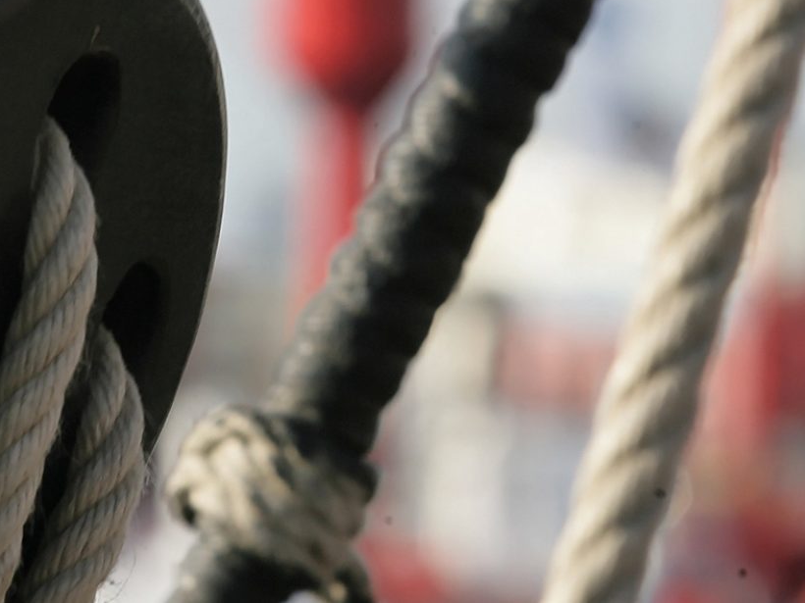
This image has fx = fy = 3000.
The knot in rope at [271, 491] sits 33.0 in from the camera.
